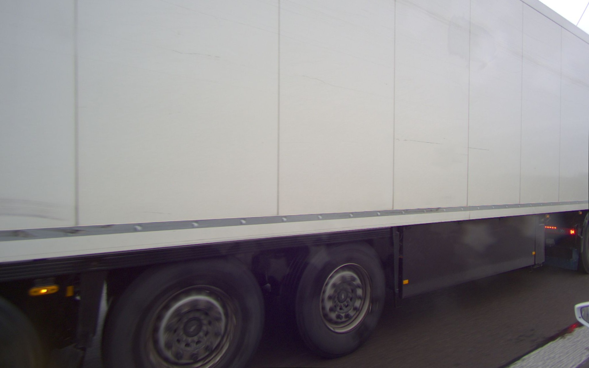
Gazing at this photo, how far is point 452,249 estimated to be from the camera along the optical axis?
10.0 feet

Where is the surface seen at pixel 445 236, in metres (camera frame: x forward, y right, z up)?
(3.27, 1.61, -0.53)

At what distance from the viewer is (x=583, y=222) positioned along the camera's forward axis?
5.31m

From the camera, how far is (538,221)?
4.12m

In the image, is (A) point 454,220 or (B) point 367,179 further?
(A) point 454,220

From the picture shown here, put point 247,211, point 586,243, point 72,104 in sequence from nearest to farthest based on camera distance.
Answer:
point 72,104, point 247,211, point 586,243

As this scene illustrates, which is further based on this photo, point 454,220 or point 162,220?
point 454,220

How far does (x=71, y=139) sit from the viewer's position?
1596 mm

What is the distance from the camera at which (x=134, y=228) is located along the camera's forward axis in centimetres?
176

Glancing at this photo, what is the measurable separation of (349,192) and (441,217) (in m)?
1.16

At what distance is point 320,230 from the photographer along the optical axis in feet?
8.05

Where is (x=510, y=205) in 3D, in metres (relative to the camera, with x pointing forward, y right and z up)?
(3.94, 2.79, -0.24)

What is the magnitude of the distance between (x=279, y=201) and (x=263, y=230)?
0.25m

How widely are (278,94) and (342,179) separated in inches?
33.0

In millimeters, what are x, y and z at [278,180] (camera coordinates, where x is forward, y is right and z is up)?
(2197, -132, 38)

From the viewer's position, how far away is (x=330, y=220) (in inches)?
96.4

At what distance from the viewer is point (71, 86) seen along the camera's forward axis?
161cm

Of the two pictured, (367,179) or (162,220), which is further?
(367,179)

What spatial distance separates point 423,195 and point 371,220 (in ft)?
2.60

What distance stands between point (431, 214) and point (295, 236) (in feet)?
5.33

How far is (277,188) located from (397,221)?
128cm

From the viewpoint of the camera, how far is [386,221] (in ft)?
9.18

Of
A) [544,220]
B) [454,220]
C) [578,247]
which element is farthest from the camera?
[578,247]
